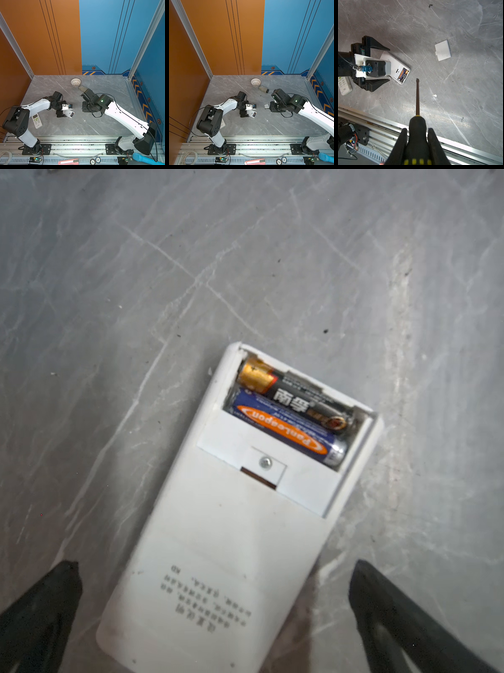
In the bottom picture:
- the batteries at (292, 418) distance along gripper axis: 2.8 centimeters.
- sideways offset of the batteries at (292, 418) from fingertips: 2.9 centimeters to the right.
